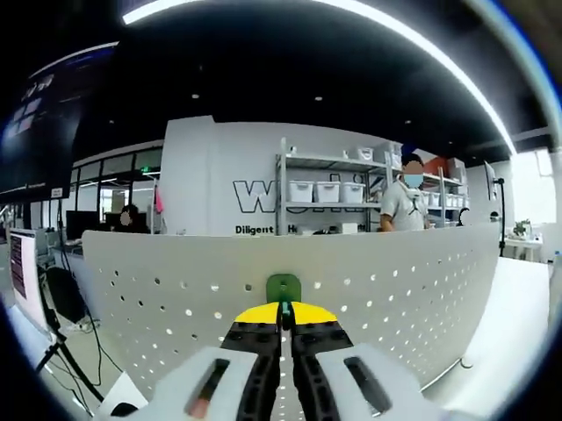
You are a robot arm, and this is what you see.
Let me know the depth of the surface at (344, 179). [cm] Looks like 281.7 centimetres.
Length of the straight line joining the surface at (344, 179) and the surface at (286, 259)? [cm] The distance is about 292.9 centimetres.
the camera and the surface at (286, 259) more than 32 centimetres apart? No
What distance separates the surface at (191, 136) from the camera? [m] It's roughly 2.387 metres from the lens.
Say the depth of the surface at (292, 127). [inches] The depth is 106.1 inches.
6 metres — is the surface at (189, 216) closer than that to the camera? Yes
